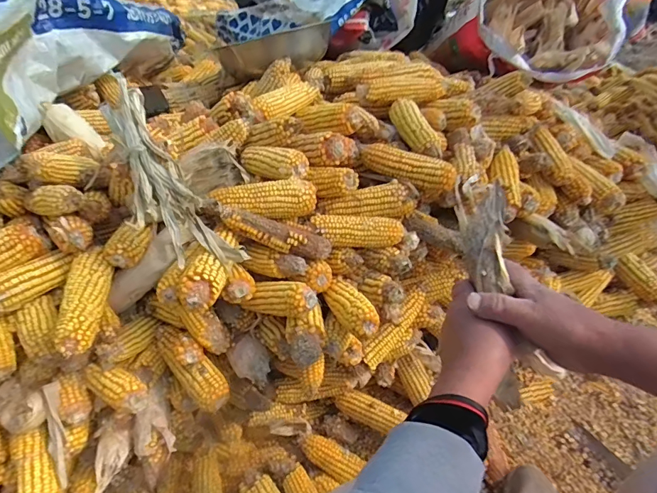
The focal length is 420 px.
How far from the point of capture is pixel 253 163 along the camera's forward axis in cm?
66.1

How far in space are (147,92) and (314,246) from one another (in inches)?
29.89

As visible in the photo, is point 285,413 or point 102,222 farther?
point 285,413

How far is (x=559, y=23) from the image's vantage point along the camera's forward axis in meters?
1.028

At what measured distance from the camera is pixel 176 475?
2.486 feet

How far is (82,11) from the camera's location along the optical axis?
31.52 inches

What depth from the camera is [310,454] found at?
727mm

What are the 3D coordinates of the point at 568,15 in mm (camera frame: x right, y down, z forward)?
(569, -545, 1019)

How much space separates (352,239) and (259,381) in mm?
249

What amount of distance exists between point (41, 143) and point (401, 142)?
0.643 metres

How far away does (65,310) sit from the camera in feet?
1.732

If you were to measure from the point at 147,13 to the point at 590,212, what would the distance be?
3.405ft

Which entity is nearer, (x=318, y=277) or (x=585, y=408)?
(x=318, y=277)

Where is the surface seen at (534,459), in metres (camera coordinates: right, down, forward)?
(0.379, 0.392, 0.750)

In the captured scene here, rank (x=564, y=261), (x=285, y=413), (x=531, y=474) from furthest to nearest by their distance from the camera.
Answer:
(x=564, y=261) > (x=285, y=413) > (x=531, y=474)

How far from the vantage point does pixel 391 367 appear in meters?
0.772

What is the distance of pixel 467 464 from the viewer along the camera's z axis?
29.8 cm

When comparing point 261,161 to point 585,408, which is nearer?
point 261,161

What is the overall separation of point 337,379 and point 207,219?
1.159 feet

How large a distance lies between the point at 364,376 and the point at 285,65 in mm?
579

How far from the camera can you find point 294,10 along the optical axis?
3.597ft

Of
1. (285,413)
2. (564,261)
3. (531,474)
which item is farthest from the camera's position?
(564,261)

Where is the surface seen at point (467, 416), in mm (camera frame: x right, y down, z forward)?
(109, 133, 319)
